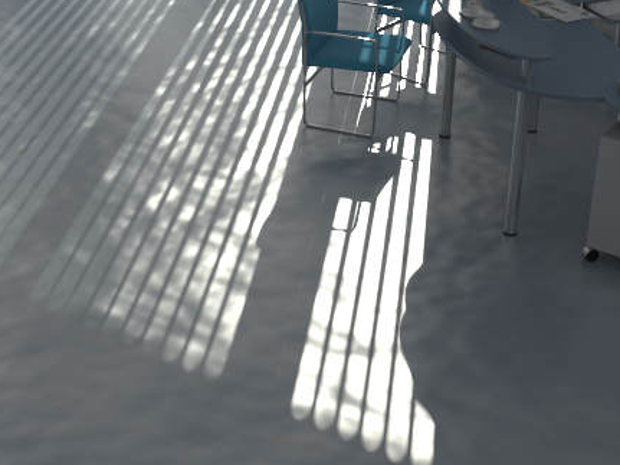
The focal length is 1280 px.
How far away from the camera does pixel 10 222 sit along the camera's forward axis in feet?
19.1

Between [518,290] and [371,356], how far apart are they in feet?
2.67

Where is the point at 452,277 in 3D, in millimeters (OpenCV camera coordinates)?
(612, 189, 5486)

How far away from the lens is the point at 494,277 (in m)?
5.49

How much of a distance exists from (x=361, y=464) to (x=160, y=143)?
105 inches

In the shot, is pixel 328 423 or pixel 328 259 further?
pixel 328 259

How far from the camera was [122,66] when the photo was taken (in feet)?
24.4

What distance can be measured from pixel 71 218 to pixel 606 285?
2.41 meters

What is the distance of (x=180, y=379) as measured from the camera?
481 cm

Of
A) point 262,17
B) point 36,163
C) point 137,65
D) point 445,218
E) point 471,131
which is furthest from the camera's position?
point 262,17

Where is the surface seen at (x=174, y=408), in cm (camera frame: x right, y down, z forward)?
(-48, 63, 466)

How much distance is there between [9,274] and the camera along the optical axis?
17.8ft

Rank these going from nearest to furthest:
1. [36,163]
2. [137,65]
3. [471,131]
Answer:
[36,163], [471,131], [137,65]

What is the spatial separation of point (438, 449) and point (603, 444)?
0.59 meters

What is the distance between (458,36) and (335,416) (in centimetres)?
210

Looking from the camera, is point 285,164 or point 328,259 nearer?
point 328,259

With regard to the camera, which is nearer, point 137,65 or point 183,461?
point 183,461

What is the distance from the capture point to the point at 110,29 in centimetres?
797

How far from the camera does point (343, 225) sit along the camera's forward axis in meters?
5.86

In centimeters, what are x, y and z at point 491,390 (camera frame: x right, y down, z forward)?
(68, 59, 479)

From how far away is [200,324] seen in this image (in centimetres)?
513

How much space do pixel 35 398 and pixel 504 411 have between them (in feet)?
5.57

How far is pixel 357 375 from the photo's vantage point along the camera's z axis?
4.86 m
